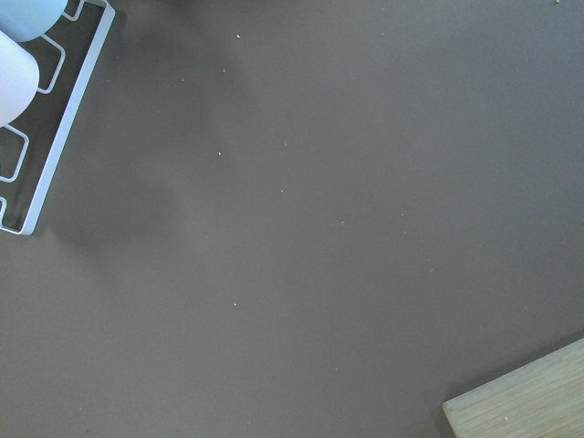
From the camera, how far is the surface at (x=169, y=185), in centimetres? 38.6 centimetres.
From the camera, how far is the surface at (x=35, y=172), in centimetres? 39.2 centimetres.
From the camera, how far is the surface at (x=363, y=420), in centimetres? 35.5 centimetres.
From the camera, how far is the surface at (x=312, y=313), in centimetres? 36.7 centimetres.
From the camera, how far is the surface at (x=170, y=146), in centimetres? 38.9 centimetres.
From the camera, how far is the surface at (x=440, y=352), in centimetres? 35.6 centimetres.
